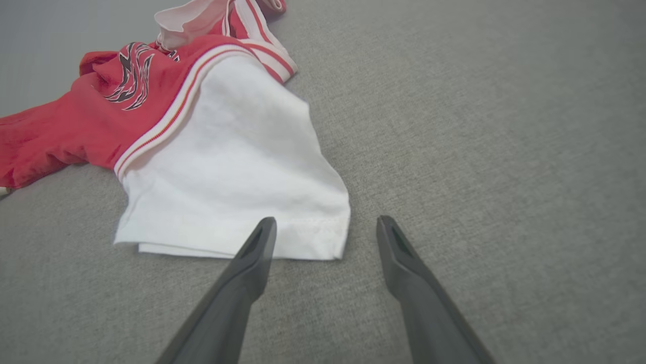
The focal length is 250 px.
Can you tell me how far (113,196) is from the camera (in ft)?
0.52

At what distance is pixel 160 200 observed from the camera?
12.7 centimetres

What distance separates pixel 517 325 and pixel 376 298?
0.04 meters

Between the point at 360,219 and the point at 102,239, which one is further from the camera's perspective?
the point at 102,239

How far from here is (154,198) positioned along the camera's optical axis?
0.13 m

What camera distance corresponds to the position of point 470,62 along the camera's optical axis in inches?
4.95

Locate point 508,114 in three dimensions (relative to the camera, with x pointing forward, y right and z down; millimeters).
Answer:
(102, 78, -27)

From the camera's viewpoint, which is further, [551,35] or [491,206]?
[551,35]

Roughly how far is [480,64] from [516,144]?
2.08 inches

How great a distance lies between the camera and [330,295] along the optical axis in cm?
9.0

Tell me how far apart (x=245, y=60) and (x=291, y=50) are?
3.47 inches

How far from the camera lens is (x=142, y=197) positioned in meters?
0.13

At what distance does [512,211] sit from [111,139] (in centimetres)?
22.2

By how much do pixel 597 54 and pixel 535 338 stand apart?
0.12 meters

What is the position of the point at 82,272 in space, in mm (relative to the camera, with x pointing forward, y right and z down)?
(134, -134, 51)

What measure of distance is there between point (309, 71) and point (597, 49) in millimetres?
147

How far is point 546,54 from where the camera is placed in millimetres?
112

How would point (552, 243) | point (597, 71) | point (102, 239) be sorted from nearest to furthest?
point (552, 243), point (597, 71), point (102, 239)

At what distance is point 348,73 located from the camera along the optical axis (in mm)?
155

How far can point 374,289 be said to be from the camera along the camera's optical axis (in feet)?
0.28

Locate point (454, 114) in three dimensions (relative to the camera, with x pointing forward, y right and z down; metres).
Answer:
(0.112, 0.060, -0.030)

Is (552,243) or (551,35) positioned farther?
(551,35)

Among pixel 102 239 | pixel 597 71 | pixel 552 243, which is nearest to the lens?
pixel 552 243
